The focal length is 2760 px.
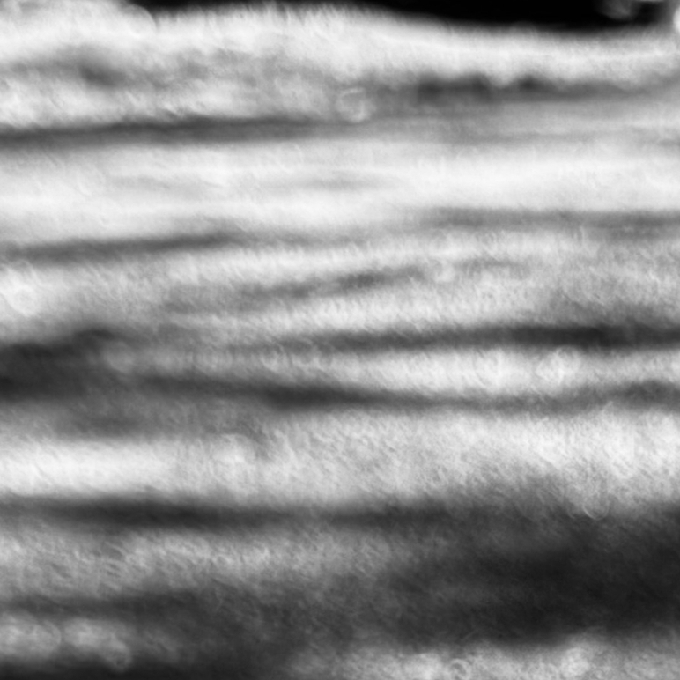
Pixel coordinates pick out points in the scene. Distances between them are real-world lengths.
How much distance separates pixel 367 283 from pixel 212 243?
555 millimetres

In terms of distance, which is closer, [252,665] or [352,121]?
[252,665]

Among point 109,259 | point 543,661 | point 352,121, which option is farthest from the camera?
point 352,121

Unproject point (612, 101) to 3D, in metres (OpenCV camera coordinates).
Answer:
(0.80, -0.70, 8.04)

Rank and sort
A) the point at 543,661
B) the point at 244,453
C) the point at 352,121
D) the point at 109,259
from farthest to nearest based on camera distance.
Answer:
the point at 352,121 → the point at 109,259 → the point at 244,453 → the point at 543,661

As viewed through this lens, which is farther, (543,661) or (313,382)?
(313,382)

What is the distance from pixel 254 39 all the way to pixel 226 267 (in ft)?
10.0

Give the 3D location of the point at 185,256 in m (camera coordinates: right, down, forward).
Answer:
(-0.36, -0.19, 6.38)

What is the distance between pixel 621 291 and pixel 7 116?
2.76 m

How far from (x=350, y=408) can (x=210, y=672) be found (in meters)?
1.17

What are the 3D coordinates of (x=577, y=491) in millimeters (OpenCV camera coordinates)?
(418, 266, 4865)

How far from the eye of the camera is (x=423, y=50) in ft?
29.5

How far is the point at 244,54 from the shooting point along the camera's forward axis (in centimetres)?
894

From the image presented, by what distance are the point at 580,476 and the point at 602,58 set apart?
13.2ft

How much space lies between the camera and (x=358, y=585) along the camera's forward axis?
4505 millimetres

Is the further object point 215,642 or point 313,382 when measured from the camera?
point 313,382

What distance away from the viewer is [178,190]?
277 inches

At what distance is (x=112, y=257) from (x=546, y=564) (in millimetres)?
2105

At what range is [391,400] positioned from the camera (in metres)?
5.35

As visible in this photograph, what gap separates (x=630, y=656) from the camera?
4200 mm

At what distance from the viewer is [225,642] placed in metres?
4.32

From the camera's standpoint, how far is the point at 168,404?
5.38 metres

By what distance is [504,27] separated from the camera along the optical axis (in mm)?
9485
